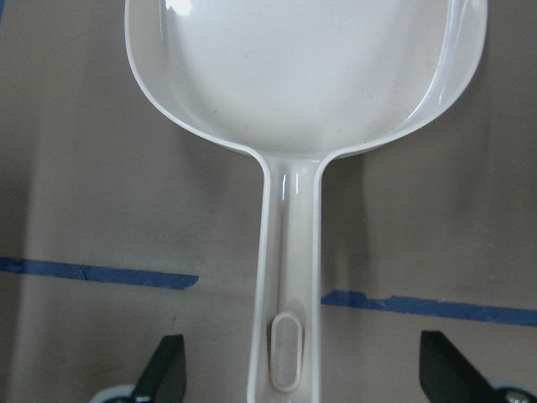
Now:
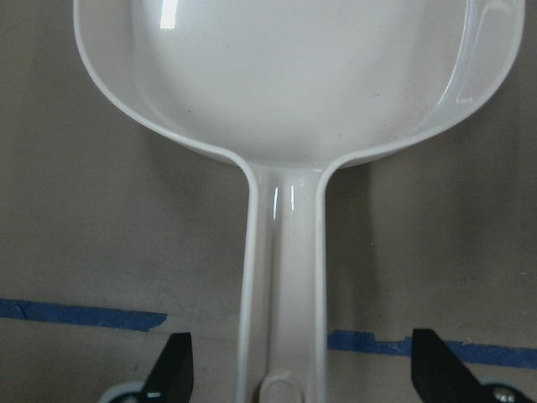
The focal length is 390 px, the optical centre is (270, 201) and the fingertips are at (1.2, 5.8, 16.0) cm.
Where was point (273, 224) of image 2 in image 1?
[282, 204]
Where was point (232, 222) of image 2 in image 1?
[250, 203]
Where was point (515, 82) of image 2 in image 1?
[488, 82]
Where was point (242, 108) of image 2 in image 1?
[257, 108]
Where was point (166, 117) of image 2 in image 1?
[196, 117]
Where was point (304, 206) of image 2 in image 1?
[305, 191]
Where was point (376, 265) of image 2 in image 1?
[368, 237]
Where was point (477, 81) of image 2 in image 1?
[453, 83]
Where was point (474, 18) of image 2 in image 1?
[455, 27]
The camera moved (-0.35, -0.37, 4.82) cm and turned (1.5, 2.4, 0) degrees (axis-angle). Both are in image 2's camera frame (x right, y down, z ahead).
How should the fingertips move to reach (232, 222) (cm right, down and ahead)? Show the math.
In image 1: (250, 203)
Lens distortion: small, but the shift is too small to rely on once the turn is undone
Depth ~ 21.9 cm
Right of the camera = (x - centre x) * depth / focal length = (232 - 270) * 21.9 / 390 = -2.1 cm
Down from the camera = (y - centre y) * depth / focal length = (222 - 201) * 21.9 / 390 = 1.2 cm
Offset = (right, down, depth) - fingertips = (-2.1, 1.2, 21.9) - (1.2, 5.8, 16.0) = (-3.3, -4.6, 5.9) cm
Between the fingers? no
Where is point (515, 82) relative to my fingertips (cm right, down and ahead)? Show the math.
In image 1: (488, 82)
Lens distortion: small
Without the rotation = (488, 82) rotated by (-1.5, -2.4, 0) degrees = (466, 96)
Parallax in x = 466 - 515 = -49 px
Pixels from centre = 466 - 270 = 196 px
Depth = (focal length * move right - pixels from centre * move ahead) / parallax = (390 * (-0.35) - 196 * 4.82) / (-49) = (-136.5 - 944.72) / (-49) = -1081.22 / (-49) = 22.1 cm
Right of the camera = (x - centre x) * depth / focal length = (515 - 270) * 22.1 / 390 = 13.9 cm
Down from the camera = (y - centre y) * depth / focal length = (82 - 201) * 22.1 / 390 = -6.7 cm
Offset = (right, down, depth) - fingertips = (13.9, -6.7, 22.1) - (1.2, 5.8, 16.0) = (12.7, -12.5, 6.1) cm
Between the fingers? no
